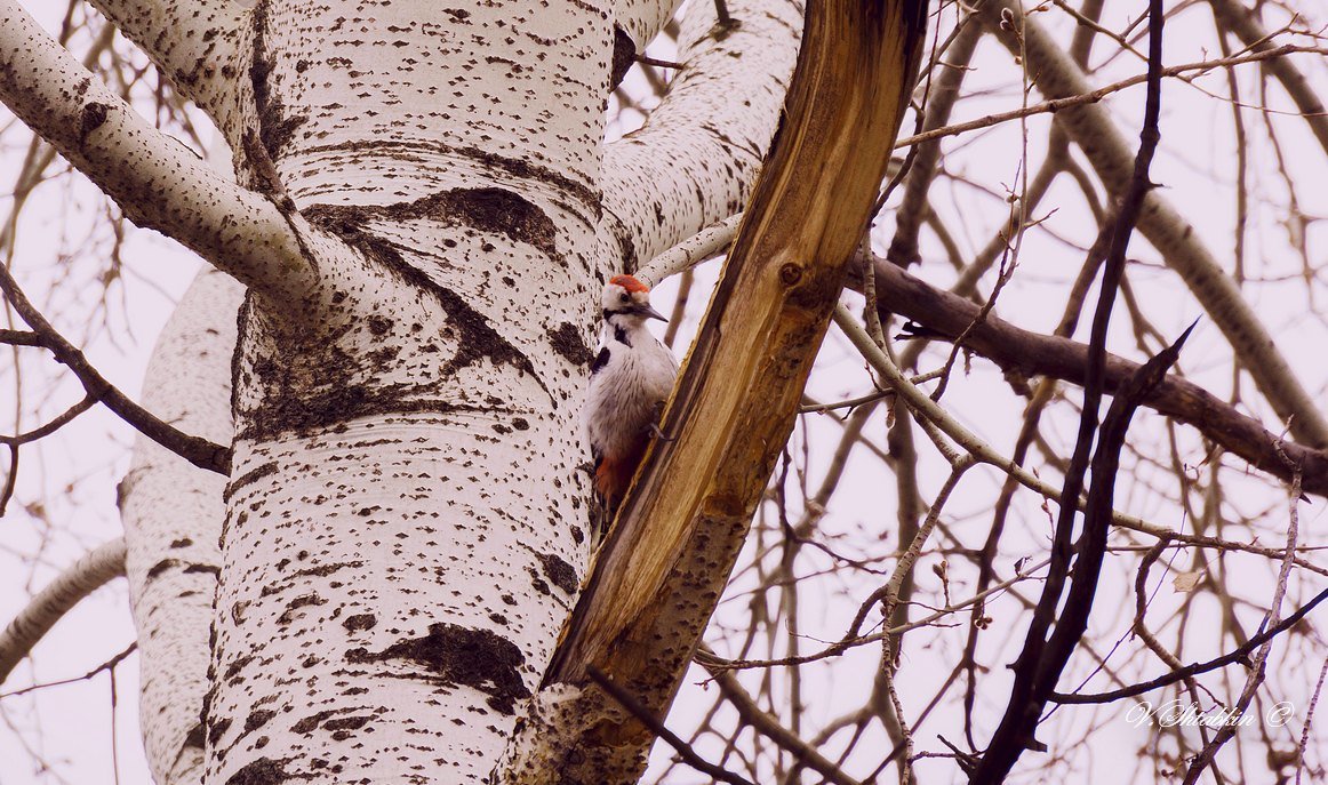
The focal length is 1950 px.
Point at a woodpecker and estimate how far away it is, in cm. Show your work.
Position in the image: (624, 390)
Edges: (600, 533), (638, 280)
Size in pixels = √((638 − 600)² + (533 − 280)²) = 256 px
Real size ≈ 20.0 cm
Distance = focal length × real size ÷ size in pixels = 1950 × 20.0 ÷ 256 = 152.3 cm
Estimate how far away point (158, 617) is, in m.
1.466
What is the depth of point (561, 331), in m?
1.165
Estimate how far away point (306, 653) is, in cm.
103.4
